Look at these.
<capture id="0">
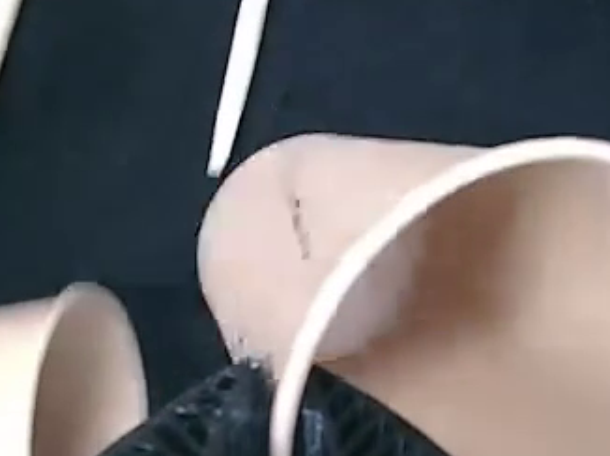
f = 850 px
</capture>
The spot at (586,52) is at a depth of 22 cm.
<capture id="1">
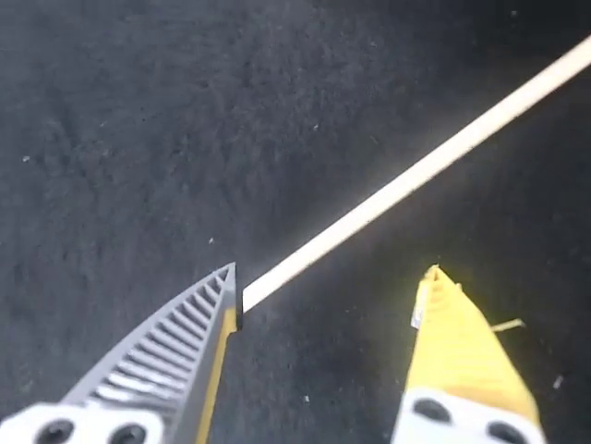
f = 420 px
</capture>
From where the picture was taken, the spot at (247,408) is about 15 cm away.
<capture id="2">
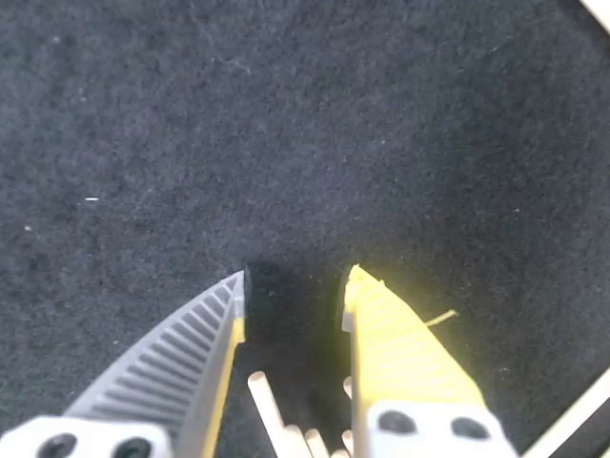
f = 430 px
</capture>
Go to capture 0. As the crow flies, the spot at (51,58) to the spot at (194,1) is 4 cm.
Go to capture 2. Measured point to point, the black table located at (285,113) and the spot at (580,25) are 8 cm apart.
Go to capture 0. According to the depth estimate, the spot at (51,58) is 21 cm from the camera.
